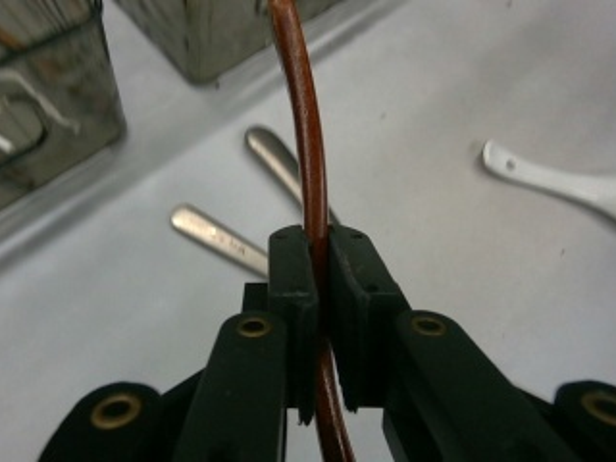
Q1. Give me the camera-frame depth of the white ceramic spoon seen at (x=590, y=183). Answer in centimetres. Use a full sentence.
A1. In camera coordinates, the white ceramic spoon seen at (x=590, y=183) has a depth of 25.0 cm.

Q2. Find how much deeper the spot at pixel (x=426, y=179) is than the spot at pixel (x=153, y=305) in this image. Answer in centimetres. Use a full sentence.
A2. The front-to-back separation from the spot at pixel (x=153, y=305) back to the spot at pixel (x=426, y=179) is 5.4 cm.

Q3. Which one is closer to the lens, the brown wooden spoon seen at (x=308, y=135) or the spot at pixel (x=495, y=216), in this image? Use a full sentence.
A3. Looking at the brown wooden spoon seen at (x=308, y=135) and the spot at pixel (x=495, y=216), what sits nearer the lens is the brown wooden spoon seen at (x=308, y=135).

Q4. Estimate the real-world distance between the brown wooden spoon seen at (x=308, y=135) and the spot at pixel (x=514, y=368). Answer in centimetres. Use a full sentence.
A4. Measured point to point, the brown wooden spoon seen at (x=308, y=135) and the spot at pixel (x=514, y=368) are 18.0 cm apart.

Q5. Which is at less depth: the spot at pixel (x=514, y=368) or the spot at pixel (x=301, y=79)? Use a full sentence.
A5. Between the spot at pixel (x=301, y=79) and the spot at pixel (x=514, y=368), the nearer to the camera turns out to be the spot at pixel (x=301, y=79).

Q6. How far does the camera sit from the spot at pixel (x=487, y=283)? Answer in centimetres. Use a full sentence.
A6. The spot at pixel (x=487, y=283) is at a depth of 22.1 cm.

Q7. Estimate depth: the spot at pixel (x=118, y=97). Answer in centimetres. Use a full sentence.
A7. The range from the camera to the spot at pixel (x=118, y=97) is 17.0 cm.

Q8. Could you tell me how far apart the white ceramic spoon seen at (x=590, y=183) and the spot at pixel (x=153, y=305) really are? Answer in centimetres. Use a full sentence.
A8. distance from the white ceramic spoon seen at (x=590, y=183) to the spot at pixel (x=153, y=305) is roughly 24.7 cm

